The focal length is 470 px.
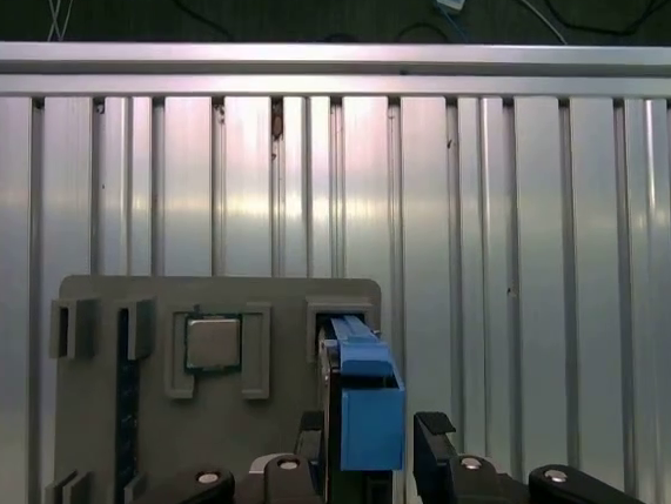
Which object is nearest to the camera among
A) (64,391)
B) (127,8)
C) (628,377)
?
(64,391)

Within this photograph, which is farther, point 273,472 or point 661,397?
point 661,397

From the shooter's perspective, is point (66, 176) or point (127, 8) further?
point (127, 8)

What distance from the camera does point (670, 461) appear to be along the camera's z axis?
0.31 m

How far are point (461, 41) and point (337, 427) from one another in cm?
122.6

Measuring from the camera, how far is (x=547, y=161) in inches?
12.57

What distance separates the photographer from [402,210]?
0.32m

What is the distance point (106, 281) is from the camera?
30.0 cm

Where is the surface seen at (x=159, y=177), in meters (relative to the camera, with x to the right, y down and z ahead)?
(-0.119, -0.050, 0.315)

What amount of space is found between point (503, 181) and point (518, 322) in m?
0.10

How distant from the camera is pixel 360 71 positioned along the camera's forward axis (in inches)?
12.65

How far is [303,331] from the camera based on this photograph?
0.981 ft

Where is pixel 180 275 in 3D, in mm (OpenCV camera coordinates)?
(-102, 15, 307)

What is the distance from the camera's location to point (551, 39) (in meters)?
1.19

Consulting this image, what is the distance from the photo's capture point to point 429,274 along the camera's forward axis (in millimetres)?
314

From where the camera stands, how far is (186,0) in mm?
1166

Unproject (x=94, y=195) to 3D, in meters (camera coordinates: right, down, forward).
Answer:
(-0.161, -0.038, 0.312)

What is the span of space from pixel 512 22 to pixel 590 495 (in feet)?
4.35

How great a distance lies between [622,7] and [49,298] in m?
1.46

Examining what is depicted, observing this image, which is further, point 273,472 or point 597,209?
point 597,209

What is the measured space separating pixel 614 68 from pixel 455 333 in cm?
21.7

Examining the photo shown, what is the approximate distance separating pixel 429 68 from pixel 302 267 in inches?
6.39

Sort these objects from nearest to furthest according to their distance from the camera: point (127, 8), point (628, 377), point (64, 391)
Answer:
point (64, 391), point (628, 377), point (127, 8)
